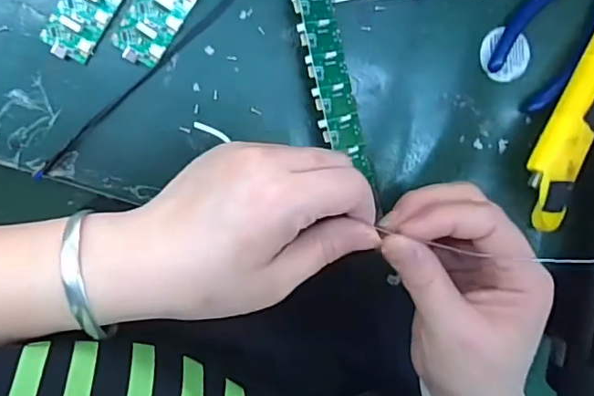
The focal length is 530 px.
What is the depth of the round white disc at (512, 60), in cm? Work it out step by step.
Edge pixels: (503, 26), (503, 83)
Physical size ~ 3.7 cm
Size in the image = 83 - 26 = 57 px
Distance = focal length * physical size / size in the image = 530 * 3.7 / 57 = 34.4 cm
